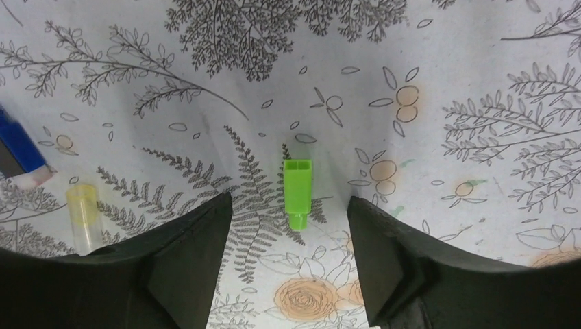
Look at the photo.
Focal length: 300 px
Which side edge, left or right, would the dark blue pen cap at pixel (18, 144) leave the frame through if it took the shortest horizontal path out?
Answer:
left
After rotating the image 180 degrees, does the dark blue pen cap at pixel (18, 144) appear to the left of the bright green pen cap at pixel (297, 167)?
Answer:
no
